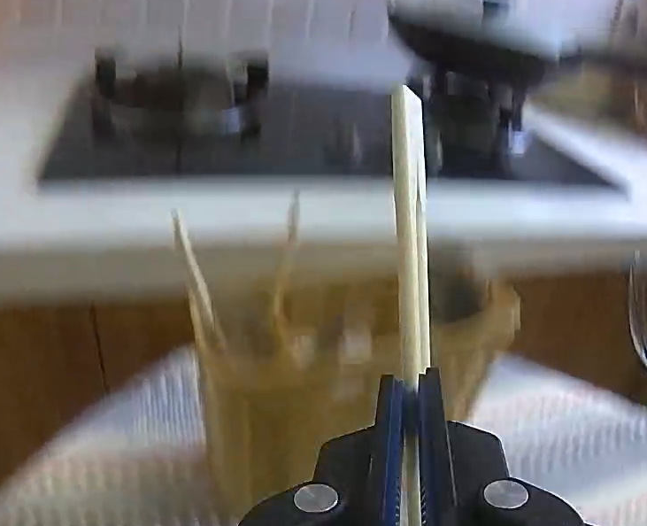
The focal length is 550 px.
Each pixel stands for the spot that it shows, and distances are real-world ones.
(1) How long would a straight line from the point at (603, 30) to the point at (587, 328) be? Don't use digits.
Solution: eighty-two centimetres
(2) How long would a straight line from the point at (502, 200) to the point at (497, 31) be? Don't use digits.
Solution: twenty-five centimetres
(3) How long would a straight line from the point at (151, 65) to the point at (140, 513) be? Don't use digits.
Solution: fifty-four centimetres
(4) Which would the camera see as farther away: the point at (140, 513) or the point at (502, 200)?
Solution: the point at (502, 200)
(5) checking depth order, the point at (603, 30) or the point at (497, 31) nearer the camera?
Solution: the point at (497, 31)
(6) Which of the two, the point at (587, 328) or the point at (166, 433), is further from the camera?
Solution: the point at (587, 328)
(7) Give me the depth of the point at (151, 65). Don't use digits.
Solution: sixty-six centimetres
